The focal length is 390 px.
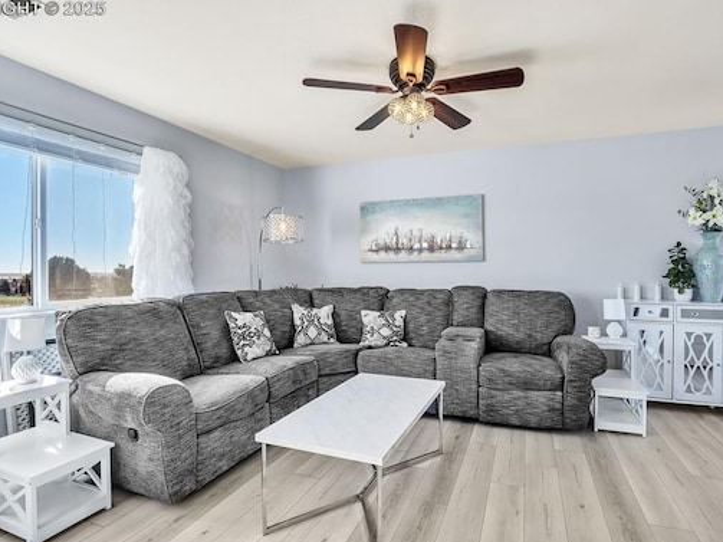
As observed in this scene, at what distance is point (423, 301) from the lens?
148 inches

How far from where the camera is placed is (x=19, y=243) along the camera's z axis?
2.54 metres

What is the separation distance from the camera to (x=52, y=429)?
222cm

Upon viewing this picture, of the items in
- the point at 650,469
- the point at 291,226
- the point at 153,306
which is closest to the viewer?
the point at 650,469

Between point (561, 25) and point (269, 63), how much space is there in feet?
5.24

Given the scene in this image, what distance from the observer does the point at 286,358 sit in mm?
3073

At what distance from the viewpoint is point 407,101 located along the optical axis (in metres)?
2.01

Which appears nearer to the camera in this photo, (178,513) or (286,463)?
(178,513)

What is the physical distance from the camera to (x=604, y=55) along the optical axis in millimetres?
2100

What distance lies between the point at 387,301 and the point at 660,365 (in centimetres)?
246

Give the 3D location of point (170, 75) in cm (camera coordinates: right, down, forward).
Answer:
(-118, -122, 251)

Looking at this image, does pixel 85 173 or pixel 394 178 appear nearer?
pixel 85 173

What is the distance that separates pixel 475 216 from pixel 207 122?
263 cm

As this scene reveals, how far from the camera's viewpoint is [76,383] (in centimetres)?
225

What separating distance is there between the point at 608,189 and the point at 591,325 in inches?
51.5

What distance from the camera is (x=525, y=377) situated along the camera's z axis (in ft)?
9.11

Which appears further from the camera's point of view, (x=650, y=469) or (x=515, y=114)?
(x=515, y=114)

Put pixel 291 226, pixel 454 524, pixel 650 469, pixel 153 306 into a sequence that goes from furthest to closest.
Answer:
pixel 291 226 → pixel 153 306 → pixel 650 469 → pixel 454 524

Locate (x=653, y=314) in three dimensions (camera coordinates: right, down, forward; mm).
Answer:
(2497, 368, 3123)

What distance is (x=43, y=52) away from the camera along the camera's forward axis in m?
2.30

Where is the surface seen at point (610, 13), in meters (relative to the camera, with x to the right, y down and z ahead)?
(1.18, -1.22, 1.75)

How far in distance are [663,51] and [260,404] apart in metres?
3.16

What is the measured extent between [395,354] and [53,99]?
2.95 metres
